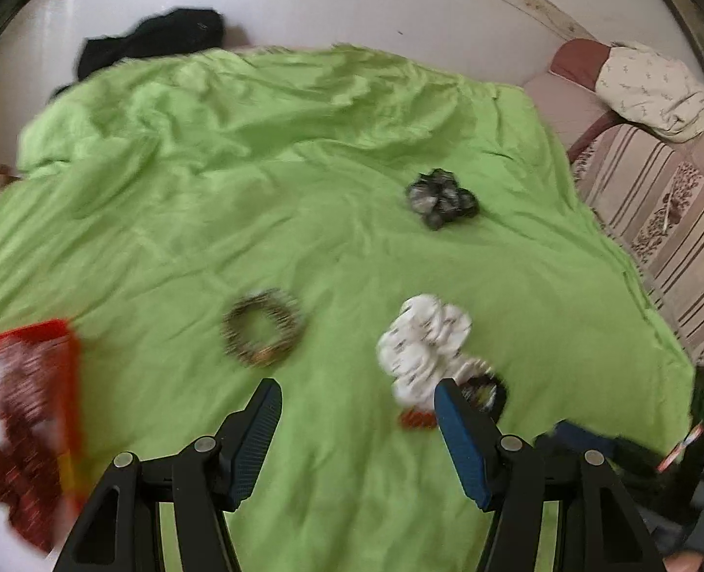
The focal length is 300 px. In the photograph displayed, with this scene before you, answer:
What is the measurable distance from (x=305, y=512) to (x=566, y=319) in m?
0.346

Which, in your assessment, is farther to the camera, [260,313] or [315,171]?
[315,171]

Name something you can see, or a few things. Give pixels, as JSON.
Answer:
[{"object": "black garment", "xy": [156, 38]}, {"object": "striped patterned cover", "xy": [663, 234]}]

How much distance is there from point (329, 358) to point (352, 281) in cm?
8.6

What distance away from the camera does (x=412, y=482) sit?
6.59 inches

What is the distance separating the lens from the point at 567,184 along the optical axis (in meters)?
0.492

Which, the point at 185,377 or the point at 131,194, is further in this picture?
the point at 131,194

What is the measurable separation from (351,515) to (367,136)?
450 mm

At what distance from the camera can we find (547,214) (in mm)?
400

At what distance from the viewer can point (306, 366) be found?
8.32 inches

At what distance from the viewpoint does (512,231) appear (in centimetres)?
39.9

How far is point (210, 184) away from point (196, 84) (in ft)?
0.579

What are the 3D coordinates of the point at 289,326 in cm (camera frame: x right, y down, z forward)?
(-5.0, 3.2, 23.4)

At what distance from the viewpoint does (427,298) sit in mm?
223

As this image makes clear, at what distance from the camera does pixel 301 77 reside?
360 millimetres

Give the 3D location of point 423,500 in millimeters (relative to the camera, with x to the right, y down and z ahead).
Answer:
(47, 142, 158)

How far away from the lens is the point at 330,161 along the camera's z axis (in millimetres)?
394
